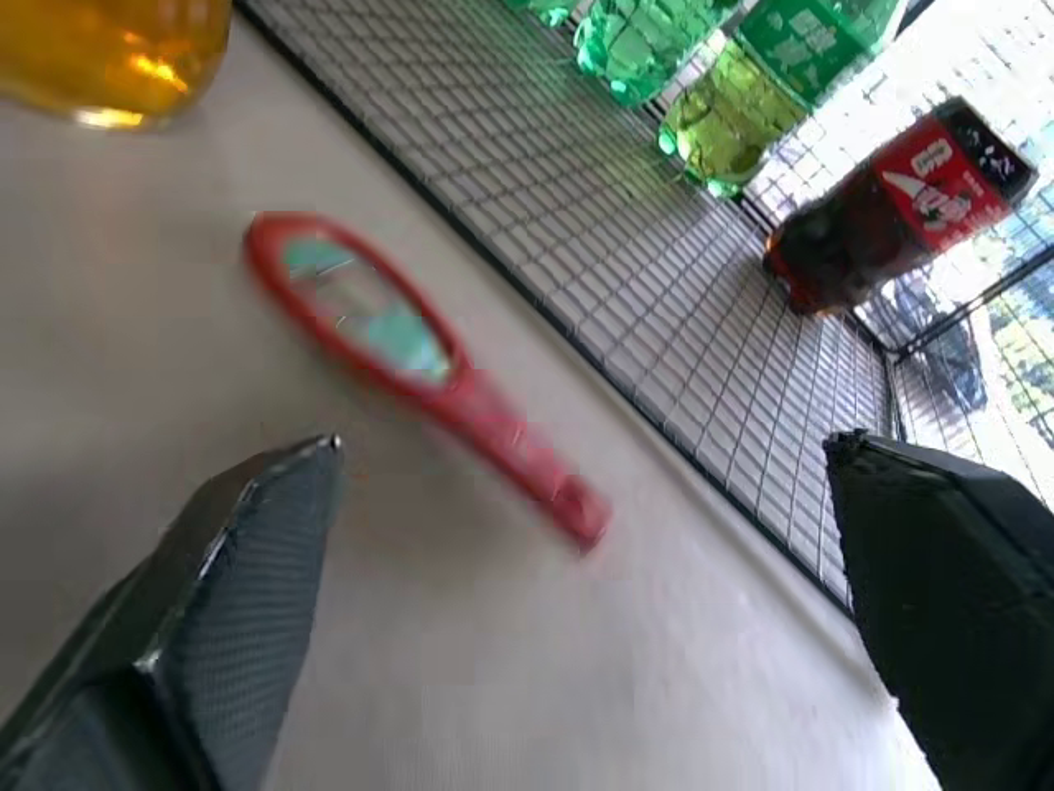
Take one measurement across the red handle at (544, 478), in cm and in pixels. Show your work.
Physical size: about 4.8 cm
Edge pixels: (452, 386), (600, 534)
Size in pixels = sqrt((600 - 452)^2 + (534 - 386)^2) = 209 px
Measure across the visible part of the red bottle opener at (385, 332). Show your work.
Physical size: about 10.5 cm
Edge pixels: (260, 214), (600, 535)
Size in pixels = sqrt((600 - 260)^2 + (535 - 214)^2) = 468 px
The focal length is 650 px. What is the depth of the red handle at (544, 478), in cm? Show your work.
Distance = focal length * physical size / size in pixels = 650 * 4.8 / 209 = 14.9 cm
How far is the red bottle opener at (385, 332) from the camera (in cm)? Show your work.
Distance = focal length * physical size / size in pixels = 650 * 10.5 / 468 = 14.6 cm
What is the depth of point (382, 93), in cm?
21.3
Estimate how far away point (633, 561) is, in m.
0.153
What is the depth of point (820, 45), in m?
0.302
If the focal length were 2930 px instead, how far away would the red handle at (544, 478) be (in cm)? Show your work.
Distance = focal length * physical size / size in pixels = 2930 * 4.8 / 209 = 67.3 cm
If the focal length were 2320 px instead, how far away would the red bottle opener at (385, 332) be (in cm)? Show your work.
Distance = focal length * physical size / size in pixels = 2320 * 10.5 / 468 = 52.1 cm
